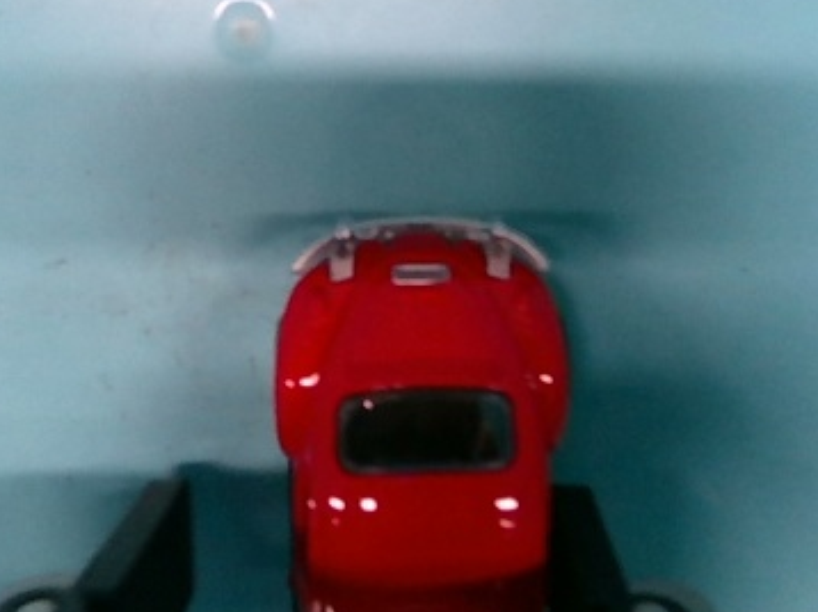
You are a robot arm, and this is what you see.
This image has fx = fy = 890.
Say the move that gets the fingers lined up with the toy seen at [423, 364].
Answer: Correction is 9 millimetres right and 43 millimetres up.
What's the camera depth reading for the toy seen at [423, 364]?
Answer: Looks like 121 millimetres.
